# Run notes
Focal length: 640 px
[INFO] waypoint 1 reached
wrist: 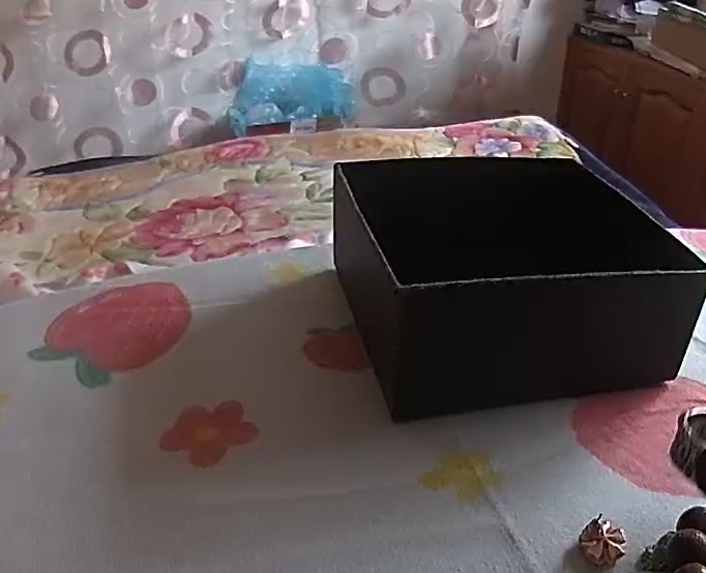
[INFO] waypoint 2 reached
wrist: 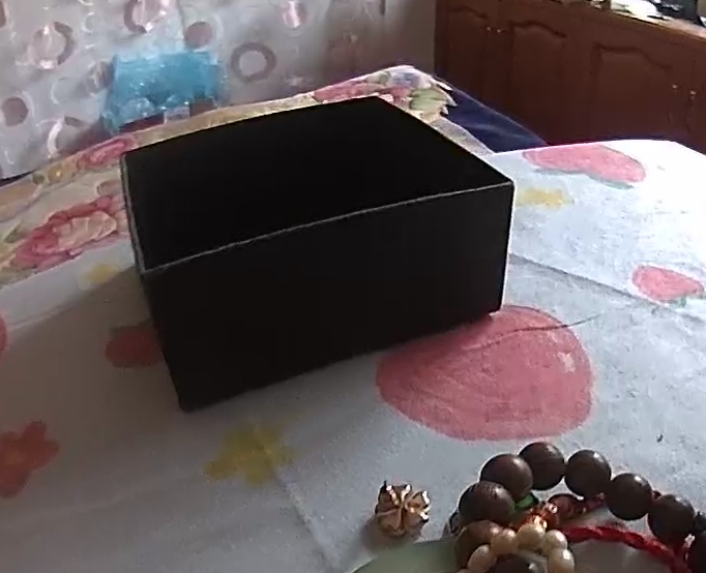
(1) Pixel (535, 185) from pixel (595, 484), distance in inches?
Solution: Close to 8.9 inches.
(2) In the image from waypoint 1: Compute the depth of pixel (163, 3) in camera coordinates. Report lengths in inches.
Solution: It's about 70.9 inches away.
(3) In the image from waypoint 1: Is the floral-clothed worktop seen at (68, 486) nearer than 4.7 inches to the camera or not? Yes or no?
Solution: No.
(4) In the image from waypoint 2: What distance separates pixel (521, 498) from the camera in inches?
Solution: Around 6.0 inches.
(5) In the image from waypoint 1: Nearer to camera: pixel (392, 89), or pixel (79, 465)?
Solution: Looks like pixel (79, 465).
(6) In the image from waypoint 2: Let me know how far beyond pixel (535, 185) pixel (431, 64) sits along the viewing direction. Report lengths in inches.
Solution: About 76.3 inches further away.
